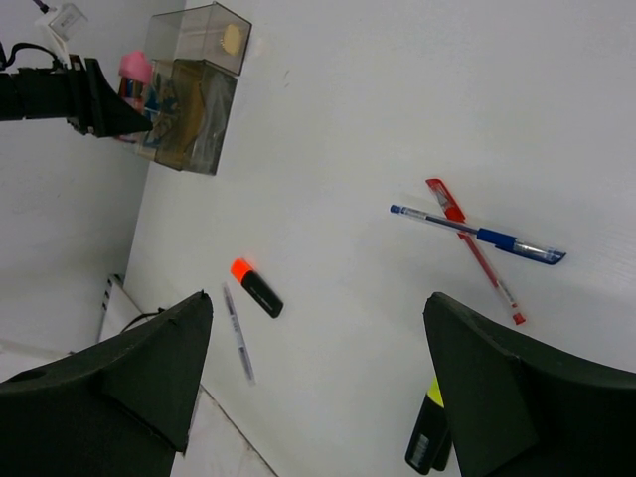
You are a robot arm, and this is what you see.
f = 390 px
Tell me whether the crossed blue pen at pixel <477, 232> sits left of the fingers. Answer in JSON.

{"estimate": false}

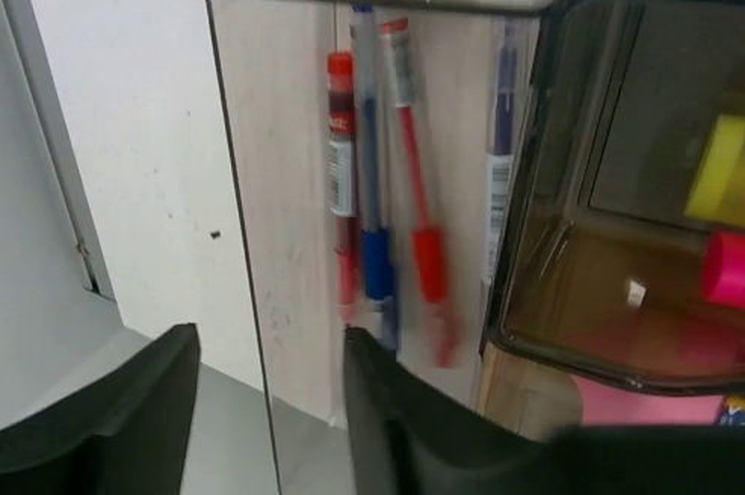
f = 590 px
Tell me whether the pink highlighter at pixel <741, 266> sits left of the fingers. Answer in JSON.

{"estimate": false}

